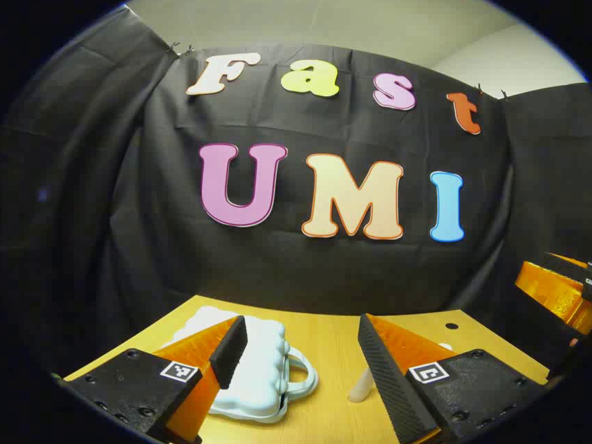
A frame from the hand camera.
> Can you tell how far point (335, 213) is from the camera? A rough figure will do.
Around 27 in.
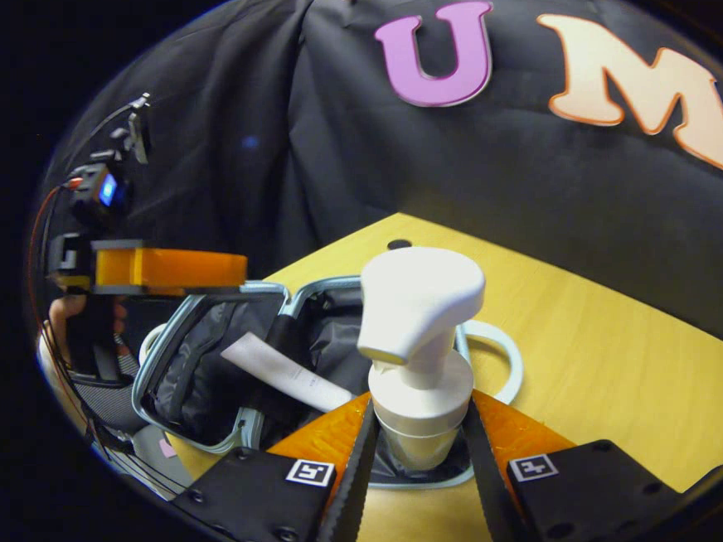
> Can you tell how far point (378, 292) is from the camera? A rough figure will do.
Around 3 in.
